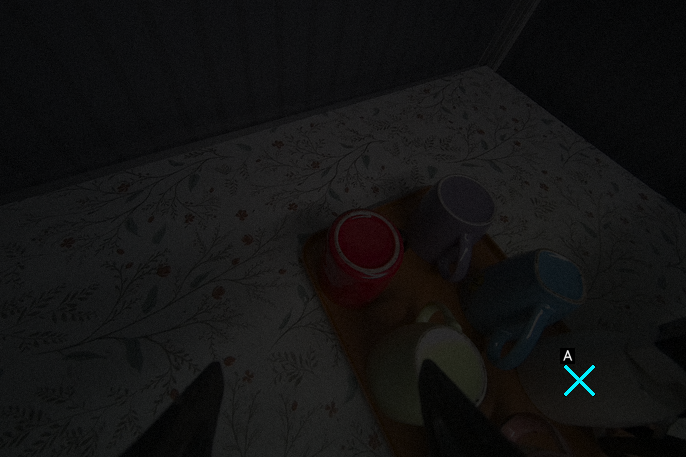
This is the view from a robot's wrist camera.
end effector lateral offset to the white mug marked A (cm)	right 25
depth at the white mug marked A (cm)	24
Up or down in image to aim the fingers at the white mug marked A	down
